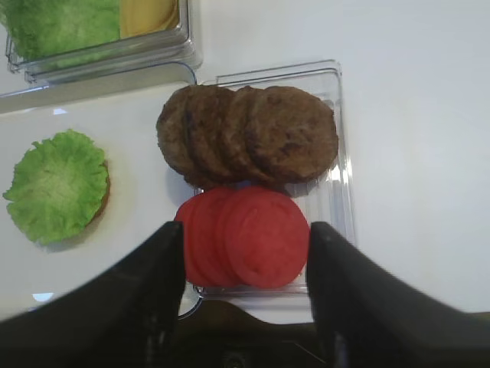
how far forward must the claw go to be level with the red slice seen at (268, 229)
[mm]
~170 mm
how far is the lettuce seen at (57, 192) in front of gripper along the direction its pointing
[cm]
~24.8 cm
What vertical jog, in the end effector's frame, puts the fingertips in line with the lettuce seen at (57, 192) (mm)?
down 93 mm
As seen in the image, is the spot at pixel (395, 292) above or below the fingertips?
below
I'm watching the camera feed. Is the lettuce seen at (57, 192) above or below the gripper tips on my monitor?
above
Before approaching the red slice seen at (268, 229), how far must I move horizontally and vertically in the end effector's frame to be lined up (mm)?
right 19 mm and down 93 mm
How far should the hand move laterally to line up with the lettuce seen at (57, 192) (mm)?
left 193 mm
